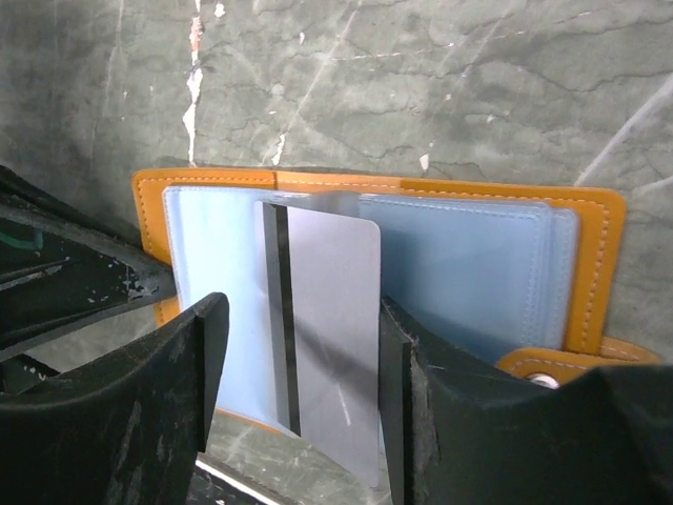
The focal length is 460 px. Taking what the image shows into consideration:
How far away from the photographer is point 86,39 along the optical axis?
0.167 m

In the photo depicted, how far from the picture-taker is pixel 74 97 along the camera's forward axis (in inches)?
7.03

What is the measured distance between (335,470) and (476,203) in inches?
5.07

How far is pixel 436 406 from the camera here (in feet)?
0.234

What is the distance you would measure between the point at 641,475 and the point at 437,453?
0.135 ft

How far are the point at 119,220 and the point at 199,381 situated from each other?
4.25 inches

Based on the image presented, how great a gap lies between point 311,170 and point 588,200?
80mm

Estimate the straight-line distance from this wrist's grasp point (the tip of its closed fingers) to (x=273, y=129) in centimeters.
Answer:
5.9

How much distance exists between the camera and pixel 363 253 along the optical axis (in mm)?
134

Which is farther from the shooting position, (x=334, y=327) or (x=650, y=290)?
(x=334, y=327)

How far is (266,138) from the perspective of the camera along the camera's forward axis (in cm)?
15.2

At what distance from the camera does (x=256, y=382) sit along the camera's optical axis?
0.178m

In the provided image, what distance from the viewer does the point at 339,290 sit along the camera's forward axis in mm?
143

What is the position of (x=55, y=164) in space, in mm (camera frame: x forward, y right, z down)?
(196, -125, -39)

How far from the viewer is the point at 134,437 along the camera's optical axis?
2.82 inches

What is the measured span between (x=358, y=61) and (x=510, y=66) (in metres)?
0.042

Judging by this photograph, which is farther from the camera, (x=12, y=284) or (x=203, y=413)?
(x=12, y=284)

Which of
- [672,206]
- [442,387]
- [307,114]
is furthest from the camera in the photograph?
[307,114]

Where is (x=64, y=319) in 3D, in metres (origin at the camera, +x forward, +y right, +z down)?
(0.164, -0.101, 0.025)

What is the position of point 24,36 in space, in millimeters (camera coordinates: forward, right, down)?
(178, -127, -88)

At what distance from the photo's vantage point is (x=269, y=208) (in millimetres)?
150

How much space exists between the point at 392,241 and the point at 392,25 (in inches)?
2.41

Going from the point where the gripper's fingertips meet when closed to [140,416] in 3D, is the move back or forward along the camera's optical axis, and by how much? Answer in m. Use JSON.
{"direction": "back", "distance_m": 0.075}

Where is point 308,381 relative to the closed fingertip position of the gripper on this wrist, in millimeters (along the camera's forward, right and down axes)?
(13, 2, 28)

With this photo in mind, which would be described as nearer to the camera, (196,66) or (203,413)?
(203,413)

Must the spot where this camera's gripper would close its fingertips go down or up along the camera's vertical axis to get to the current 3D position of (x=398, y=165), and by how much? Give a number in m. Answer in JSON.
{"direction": "up", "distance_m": 0.044}

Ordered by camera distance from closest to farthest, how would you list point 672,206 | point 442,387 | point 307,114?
point 442,387 → point 672,206 → point 307,114
